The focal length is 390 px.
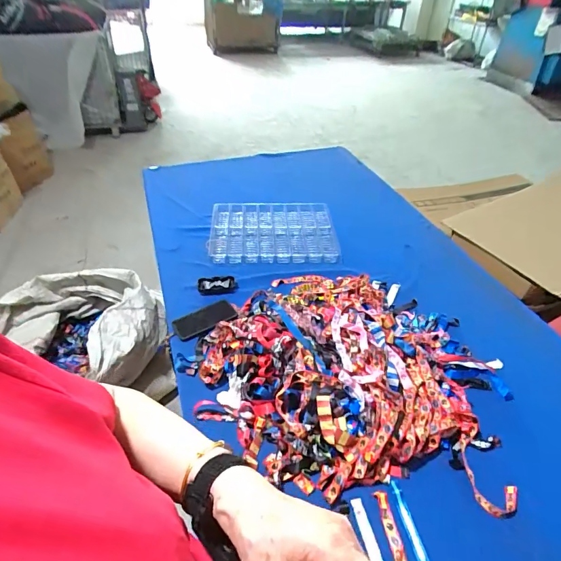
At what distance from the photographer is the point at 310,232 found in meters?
1.404

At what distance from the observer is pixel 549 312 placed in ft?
5.380

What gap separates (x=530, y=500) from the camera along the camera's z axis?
735mm

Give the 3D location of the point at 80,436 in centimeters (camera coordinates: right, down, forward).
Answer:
(-13.3, 10.4, 26.3)

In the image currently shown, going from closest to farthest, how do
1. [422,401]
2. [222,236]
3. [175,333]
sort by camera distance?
[422,401] < [175,333] < [222,236]

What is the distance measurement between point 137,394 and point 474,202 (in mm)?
2479

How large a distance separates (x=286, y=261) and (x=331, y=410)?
0.610m

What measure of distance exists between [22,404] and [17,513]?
0.085m

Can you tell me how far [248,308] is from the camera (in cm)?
108.2

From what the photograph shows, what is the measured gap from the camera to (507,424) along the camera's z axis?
853mm

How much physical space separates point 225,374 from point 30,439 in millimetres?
694

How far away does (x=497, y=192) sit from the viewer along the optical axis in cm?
244.0

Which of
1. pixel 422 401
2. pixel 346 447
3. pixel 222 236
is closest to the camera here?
pixel 346 447

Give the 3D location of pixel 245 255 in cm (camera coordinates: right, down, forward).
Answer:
(-11.2, -7.9, 125.6)

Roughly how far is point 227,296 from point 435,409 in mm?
606

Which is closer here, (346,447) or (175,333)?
(346,447)

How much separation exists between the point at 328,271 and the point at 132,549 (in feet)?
3.596

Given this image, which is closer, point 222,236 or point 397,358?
point 397,358

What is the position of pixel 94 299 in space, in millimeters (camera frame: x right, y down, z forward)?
(-794, 82, 1676)

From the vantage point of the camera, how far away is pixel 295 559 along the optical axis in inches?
10.38

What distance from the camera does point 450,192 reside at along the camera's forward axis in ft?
8.446

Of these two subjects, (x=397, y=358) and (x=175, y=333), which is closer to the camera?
(x=397, y=358)

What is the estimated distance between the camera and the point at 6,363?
0.256m
